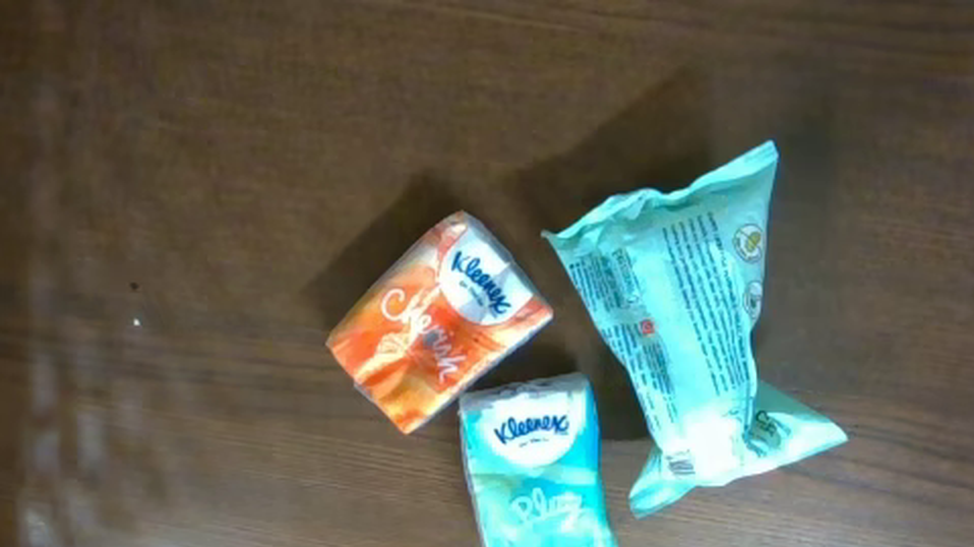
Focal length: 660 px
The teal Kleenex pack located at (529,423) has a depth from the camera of two hundred fifty-one millimetres.
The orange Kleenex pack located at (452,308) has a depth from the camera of two hundred fifty-one millimetres.
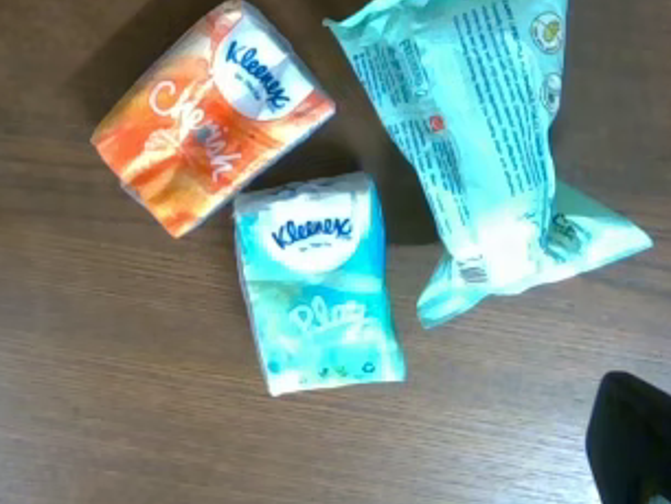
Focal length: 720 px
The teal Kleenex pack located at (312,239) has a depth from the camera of two hundred fifty-one millimetres.
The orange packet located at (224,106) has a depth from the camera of two hundred fifty millimetres.
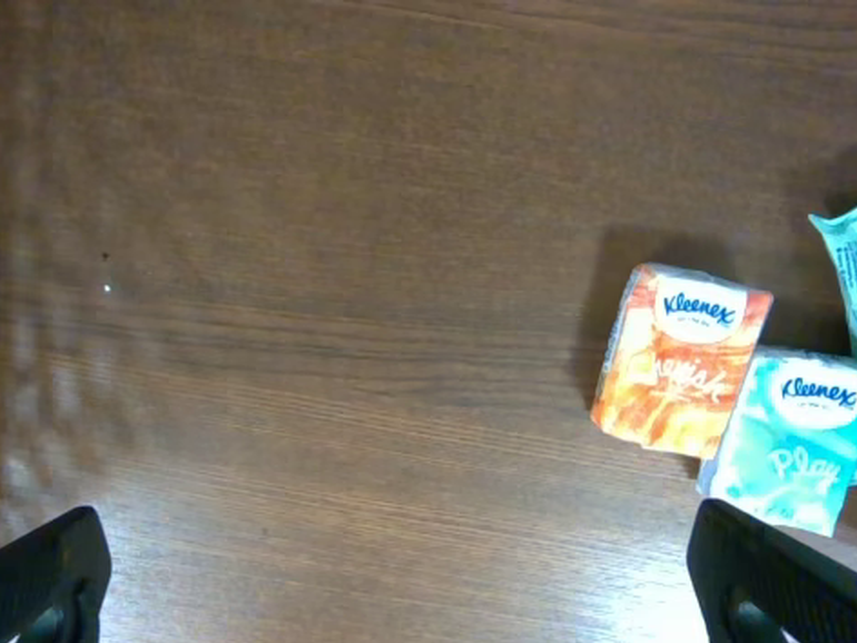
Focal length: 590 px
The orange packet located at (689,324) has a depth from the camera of two hundred forty-three millimetres.
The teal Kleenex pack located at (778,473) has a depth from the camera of two hundred forty-four millimetres.
